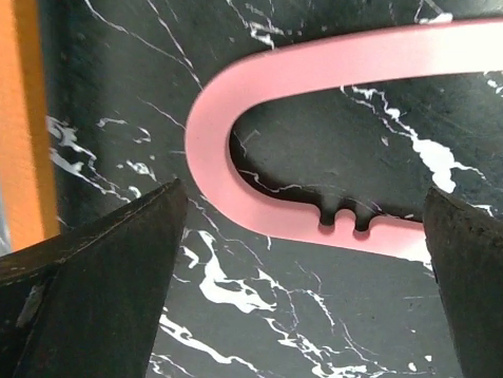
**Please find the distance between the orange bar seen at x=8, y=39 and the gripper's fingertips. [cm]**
10.8

